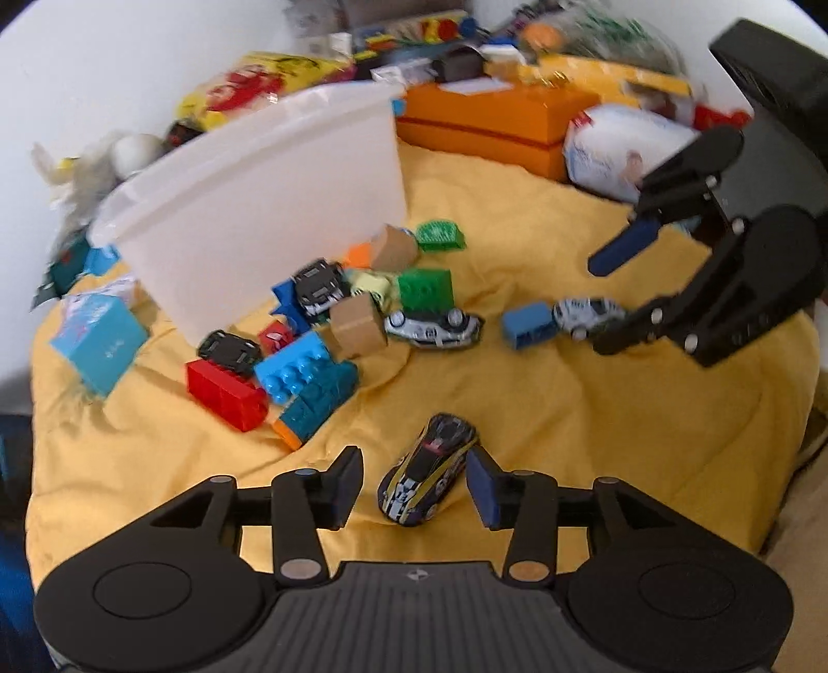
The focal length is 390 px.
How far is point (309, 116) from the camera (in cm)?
22.3
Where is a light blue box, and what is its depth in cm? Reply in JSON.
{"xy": [101, 342], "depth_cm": 27.4}
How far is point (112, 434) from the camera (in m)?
0.239
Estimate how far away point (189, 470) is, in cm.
21.7
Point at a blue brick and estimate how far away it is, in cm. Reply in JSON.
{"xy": [527, 326], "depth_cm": 23.0}
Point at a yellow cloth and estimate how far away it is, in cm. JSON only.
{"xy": [543, 409], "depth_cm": 20.4}
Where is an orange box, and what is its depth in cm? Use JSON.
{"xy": [491, 122], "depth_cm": 38.4}
